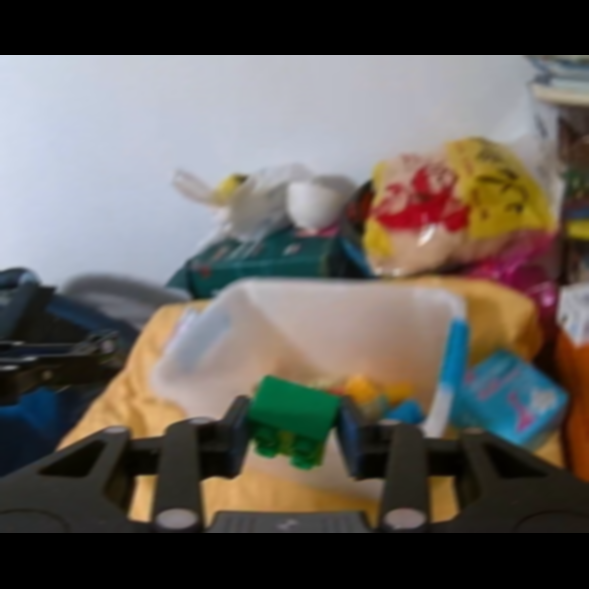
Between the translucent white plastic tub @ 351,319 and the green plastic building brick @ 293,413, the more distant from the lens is the translucent white plastic tub.
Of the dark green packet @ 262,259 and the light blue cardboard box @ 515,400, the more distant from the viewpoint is the dark green packet.
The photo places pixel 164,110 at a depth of 70.8 centimeters.
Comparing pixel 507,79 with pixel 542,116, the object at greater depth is pixel 507,79.
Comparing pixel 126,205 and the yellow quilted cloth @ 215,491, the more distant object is pixel 126,205.
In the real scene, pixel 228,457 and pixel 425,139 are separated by 63.8 centimeters, point to point.
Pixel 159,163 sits 78.5 centimeters from the camera.
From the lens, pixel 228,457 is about 9.2 centimeters away.
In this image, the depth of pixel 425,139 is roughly 59.8 centimeters.
